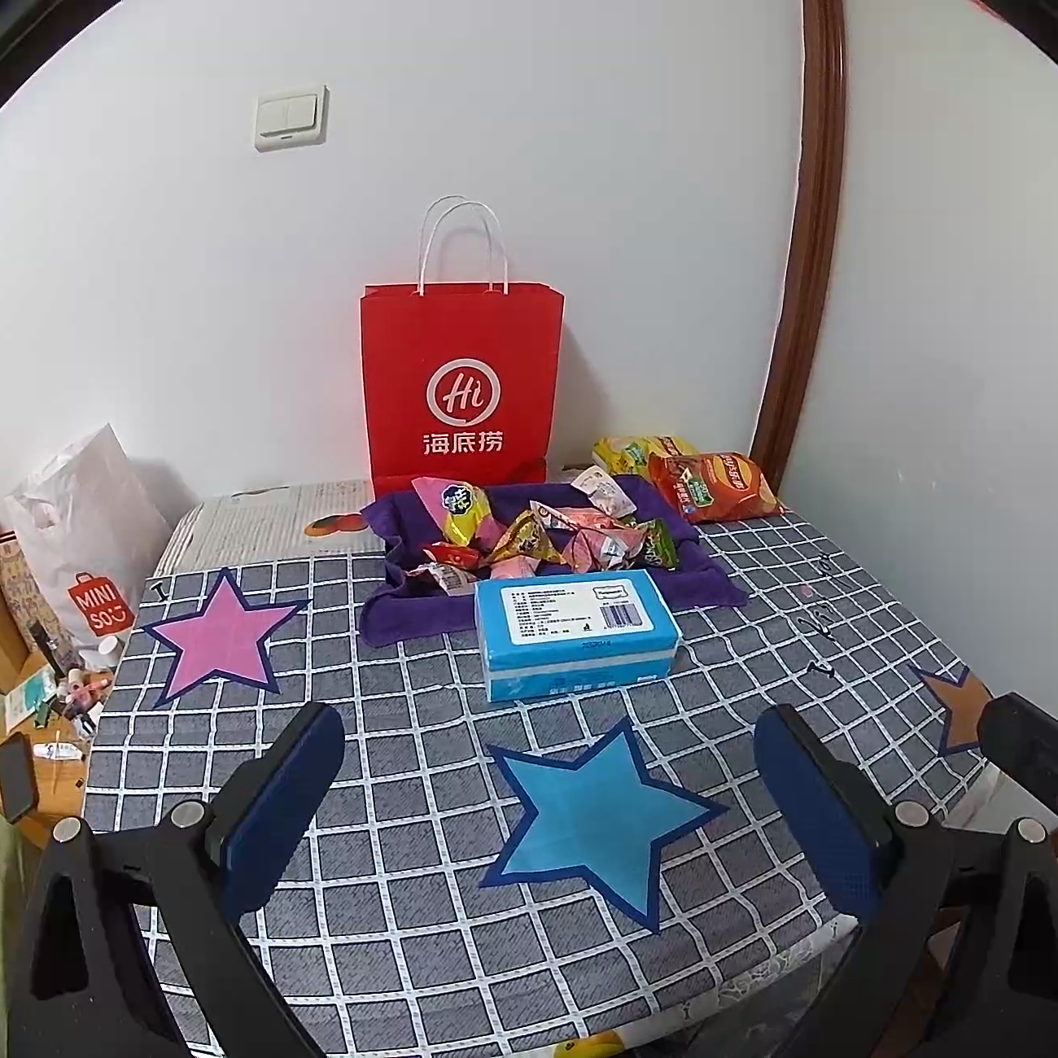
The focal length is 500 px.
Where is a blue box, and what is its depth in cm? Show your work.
Position in the image: (564, 633)
Endpoints: (479, 641), (674, 622)
Size in the image = sqrt((674 - 479)^2 + (641 - 622)^2) = 196 px
True size: about 15.8 cm
Distance = focal length * true size / size in the image = 500 * 15.8 / 196 = 40.3 cm
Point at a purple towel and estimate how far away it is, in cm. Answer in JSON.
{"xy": [405, 608], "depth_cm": 42.5}
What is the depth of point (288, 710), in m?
0.351
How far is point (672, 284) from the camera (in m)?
0.658
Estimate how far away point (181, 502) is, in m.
0.594
